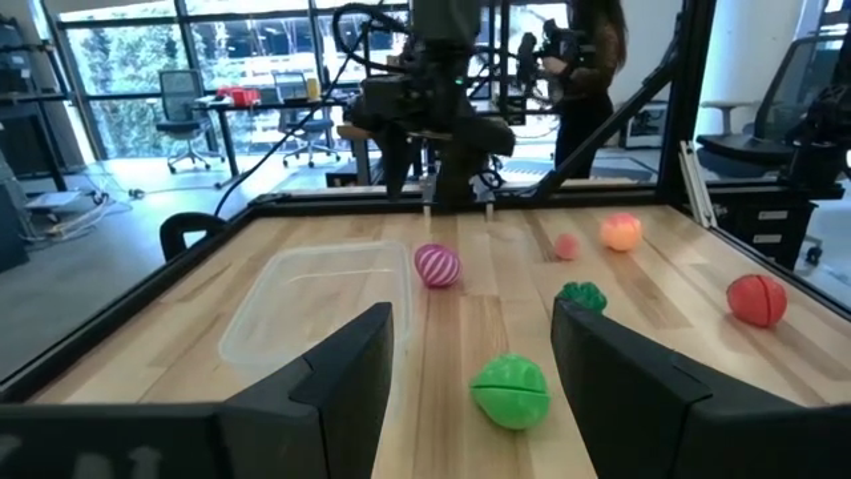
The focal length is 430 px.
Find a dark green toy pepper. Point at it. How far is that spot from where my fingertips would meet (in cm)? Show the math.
Where the fingertips would meet: at (469, 319), depth ≈ 11.0 cm
Dark green toy pepper: at (592, 294), depth ≈ 39.4 cm
Ahead = object depth − fingertip depth = 39.4 − 11.0 = 28.4 cm
Right of the fingertips ≈ 13.9 cm
Down from the fingertips ≈ 2.7 cm
Total distance = √(ahead² + right² + down²) = √(28.4² + 13.9² + 2.7²) = 31.7 cm
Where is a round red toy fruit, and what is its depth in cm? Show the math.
Pixel: (758, 301)
Opposite edges: (757, 276), (757, 326)
Apparent size = 326 − 276 = 50 px
Real size ≈ 4.7 cm
Distance from the camera = focal length × real size / apparent size = 430 × 4.7 / 50 = 40.4 cm
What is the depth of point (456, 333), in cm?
42.1
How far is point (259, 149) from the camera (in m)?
4.241
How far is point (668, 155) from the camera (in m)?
0.719
